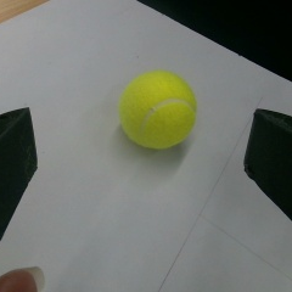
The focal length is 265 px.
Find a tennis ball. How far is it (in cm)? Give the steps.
Pixel: (158, 110)
Endpoints: (158, 71), (158, 148)
Size in pixels = 148 - 71 = 77 px
True size ≈ 6.2 cm
Distance = focal length * true size / size in pixels = 265 * 6.2 / 77 = 21.3 cm
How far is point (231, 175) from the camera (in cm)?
24.5
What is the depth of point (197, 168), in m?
0.24
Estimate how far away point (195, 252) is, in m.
0.20
